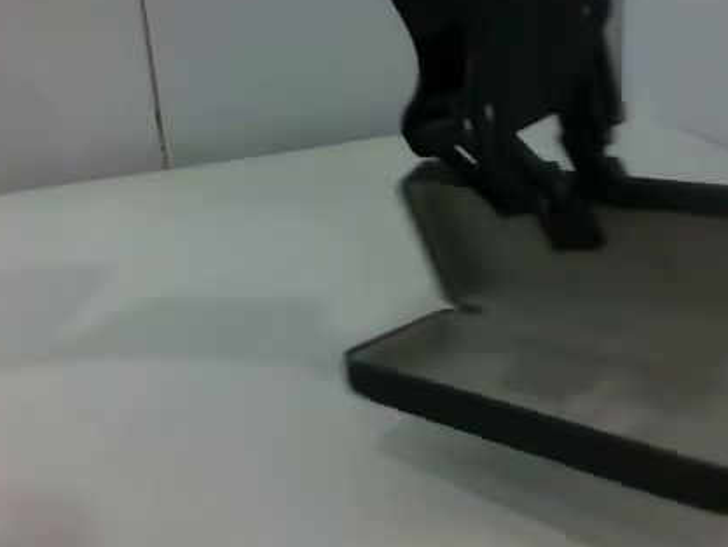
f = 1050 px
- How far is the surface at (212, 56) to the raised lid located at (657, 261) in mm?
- 474 mm
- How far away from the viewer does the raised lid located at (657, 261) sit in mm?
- 397 mm
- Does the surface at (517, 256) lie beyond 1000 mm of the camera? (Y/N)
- N
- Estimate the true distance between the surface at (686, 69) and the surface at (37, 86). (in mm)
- 479 mm
